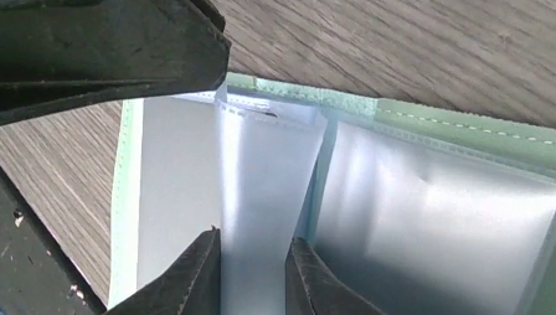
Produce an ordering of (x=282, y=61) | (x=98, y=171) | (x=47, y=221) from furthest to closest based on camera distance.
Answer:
(x=47, y=221) → (x=98, y=171) → (x=282, y=61)

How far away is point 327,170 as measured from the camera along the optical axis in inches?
5.56

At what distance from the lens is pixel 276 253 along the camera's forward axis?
0.145 metres

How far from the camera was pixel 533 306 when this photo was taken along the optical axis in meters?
0.117

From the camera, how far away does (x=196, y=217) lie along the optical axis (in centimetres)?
18.4

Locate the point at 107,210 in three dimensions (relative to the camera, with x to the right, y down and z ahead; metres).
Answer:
(-0.070, 0.022, 0.216)

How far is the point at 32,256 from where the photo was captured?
254mm

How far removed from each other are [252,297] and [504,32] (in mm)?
92

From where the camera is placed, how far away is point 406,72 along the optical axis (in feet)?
0.448

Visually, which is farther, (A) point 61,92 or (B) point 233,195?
(B) point 233,195

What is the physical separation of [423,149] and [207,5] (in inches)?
2.43

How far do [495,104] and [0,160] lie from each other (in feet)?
0.787

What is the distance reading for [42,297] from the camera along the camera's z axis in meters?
0.251

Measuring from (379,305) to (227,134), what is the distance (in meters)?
0.060

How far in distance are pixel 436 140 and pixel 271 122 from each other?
0.140 feet

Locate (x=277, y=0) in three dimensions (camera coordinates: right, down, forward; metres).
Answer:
(0.000, -0.045, 0.159)

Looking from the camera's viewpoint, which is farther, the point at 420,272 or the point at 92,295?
the point at 92,295

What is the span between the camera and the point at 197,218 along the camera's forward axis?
0.603ft

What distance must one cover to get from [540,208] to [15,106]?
111mm

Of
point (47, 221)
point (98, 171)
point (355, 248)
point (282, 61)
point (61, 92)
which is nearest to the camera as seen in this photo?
point (61, 92)

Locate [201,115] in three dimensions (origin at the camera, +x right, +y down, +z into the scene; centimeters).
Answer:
(-2.6, -1.4, 17.9)

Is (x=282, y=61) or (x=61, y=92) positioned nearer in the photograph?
(x=61, y=92)

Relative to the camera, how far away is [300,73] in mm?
155
